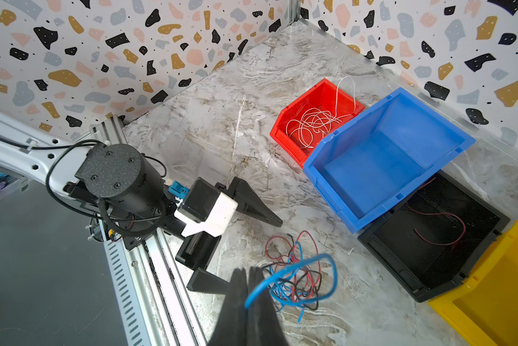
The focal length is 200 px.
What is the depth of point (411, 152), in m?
0.457
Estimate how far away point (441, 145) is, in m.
0.392
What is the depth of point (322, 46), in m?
0.671
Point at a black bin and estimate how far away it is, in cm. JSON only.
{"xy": [430, 269], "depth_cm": 36.4}
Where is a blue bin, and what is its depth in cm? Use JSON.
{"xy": [381, 154], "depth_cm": 47.4}
